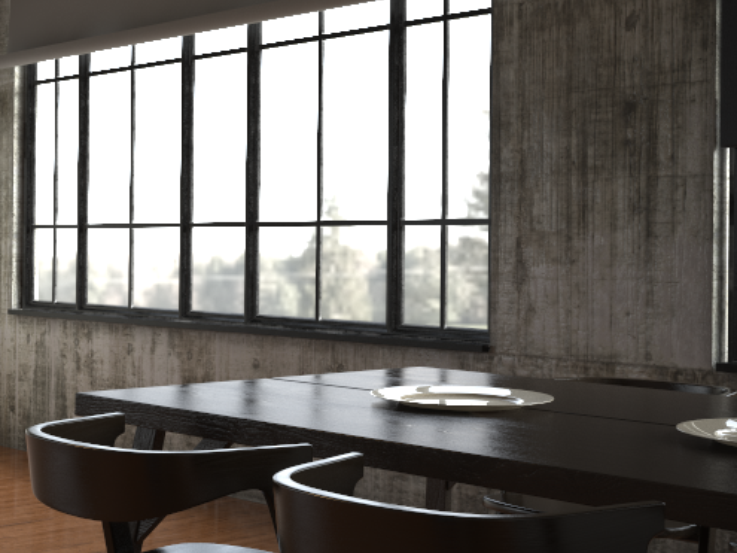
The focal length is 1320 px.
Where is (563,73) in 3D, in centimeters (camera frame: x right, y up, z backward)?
(89, 93, -616)

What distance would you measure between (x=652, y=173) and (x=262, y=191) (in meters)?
2.59

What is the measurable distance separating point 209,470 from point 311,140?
4608mm

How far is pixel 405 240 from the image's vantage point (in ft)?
22.8

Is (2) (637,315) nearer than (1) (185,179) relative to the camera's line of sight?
Yes

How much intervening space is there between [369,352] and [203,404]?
10.7 feet

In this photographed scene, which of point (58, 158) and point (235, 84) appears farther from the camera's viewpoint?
point (58, 158)

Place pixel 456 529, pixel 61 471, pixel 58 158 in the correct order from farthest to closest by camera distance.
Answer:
pixel 58 158 > pixel 61 471 > pixel 456 529

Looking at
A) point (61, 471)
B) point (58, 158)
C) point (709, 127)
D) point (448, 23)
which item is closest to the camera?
point (61, 471)

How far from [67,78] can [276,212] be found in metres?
2.33

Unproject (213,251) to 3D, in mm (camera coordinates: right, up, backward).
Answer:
(-941, 153, -7974)

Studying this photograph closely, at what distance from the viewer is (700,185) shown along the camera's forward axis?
5706 mm

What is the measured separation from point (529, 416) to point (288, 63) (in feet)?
14.1

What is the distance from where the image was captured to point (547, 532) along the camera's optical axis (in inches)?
91.9

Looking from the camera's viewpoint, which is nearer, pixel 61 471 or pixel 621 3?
pixel 61 471

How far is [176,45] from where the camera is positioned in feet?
26.9

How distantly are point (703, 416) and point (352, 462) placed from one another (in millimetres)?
1230

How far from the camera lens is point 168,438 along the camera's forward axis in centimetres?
811

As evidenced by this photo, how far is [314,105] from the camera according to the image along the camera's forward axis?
738 cm

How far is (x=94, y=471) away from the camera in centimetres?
297

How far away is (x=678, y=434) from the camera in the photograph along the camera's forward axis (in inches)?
132

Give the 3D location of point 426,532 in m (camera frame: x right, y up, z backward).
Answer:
(0.10, -0.44, -2.33)

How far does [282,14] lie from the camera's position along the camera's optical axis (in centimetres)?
721
